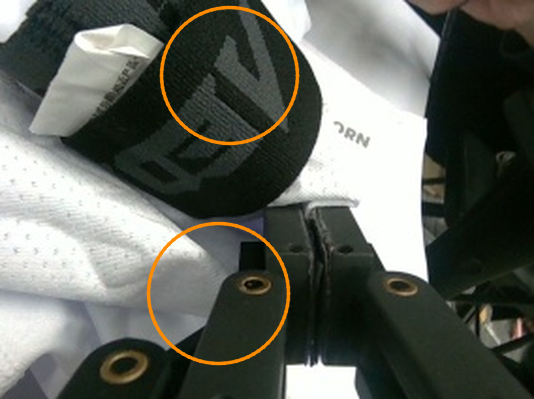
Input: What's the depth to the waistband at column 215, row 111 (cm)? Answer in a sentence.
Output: The waistband at column 215, row 111 sits about 9 cm away.
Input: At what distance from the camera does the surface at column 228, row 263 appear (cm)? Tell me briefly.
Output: Roughly 11 cm.
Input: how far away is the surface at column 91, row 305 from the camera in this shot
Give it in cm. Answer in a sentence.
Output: Its depth is about 9 cm.
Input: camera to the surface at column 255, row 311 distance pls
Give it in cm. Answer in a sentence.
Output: I'd estimate 6 cm.
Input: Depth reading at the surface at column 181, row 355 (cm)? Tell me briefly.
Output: 6 cm, roughly.
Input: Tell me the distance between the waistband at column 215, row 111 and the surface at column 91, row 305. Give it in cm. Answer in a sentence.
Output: I get 5 cm.
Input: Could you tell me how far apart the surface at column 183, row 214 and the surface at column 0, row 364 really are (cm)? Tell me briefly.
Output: Approximately 5 cm.
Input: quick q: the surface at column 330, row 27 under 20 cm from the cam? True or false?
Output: false
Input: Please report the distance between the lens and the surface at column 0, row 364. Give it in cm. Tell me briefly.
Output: About 10 cm.
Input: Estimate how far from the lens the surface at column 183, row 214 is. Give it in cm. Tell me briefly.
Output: 10 cm, roughly.
